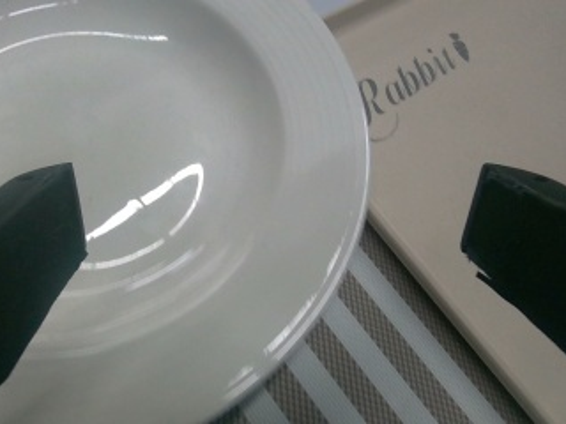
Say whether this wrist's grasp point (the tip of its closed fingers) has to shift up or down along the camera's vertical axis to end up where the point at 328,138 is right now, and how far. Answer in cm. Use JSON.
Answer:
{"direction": "up", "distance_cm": 2.3}

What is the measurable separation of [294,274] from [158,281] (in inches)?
1.93

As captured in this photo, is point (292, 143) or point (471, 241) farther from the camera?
point (292, 143)

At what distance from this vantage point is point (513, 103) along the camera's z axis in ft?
0.71

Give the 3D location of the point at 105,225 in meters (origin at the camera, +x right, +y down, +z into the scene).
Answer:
(-0.067, 0.005, 0.139)

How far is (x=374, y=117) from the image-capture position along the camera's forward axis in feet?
0.63

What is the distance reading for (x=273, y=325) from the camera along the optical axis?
115 mm

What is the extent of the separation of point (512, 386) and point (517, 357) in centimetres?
1.2

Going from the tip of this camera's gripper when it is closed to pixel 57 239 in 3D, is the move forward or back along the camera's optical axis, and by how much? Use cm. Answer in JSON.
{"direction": "back", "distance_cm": 3.4}

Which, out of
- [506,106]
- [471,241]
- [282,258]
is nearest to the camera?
[471,241]

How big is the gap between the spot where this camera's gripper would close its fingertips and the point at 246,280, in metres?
0.03

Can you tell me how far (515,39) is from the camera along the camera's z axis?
23.4cm

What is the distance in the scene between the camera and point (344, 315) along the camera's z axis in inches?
6.15

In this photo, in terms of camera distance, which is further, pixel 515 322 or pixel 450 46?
pixel 450 46

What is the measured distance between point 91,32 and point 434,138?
0.17 meters

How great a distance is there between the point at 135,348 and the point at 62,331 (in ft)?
0.09

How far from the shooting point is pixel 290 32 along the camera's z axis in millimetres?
161

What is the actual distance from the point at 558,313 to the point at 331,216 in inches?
2.77

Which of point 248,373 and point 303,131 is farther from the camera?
point 303,131

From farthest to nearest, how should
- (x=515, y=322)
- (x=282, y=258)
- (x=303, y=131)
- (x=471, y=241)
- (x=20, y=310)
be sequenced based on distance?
(x=515, y=322) > (x=303, y=131) > (x=282, y=258) > (x=471, y=241) > (x=20, y=310)

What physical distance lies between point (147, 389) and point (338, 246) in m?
0.07

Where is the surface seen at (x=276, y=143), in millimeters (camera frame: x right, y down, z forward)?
(-3, -26, 149)

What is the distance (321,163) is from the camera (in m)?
0.14

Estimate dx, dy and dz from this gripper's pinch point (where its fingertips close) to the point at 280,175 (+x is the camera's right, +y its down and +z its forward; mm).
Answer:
(4, -9, 35)

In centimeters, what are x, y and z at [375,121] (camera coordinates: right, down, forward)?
(4.5, -4.5, 19.3)

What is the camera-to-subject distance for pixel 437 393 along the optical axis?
0.15m

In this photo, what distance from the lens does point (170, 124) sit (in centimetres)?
16.0
